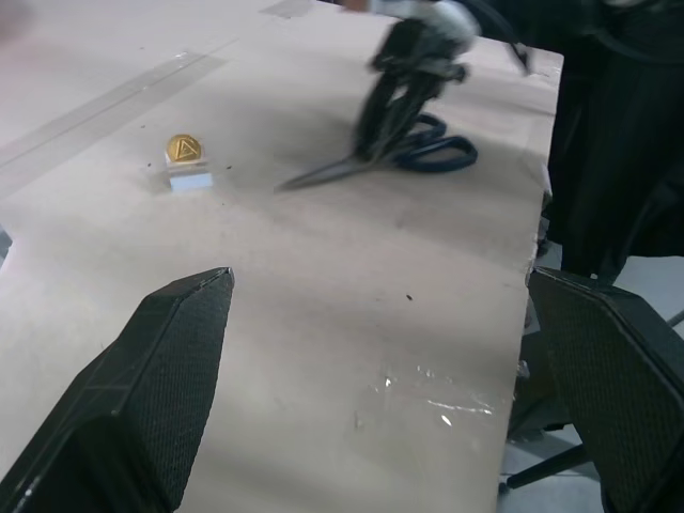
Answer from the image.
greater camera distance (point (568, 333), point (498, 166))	point (498, 166)
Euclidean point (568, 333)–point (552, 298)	1 cm
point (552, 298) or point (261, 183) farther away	point (261, 183)
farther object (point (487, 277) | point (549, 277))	point (487, 277)
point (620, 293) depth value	8 cm
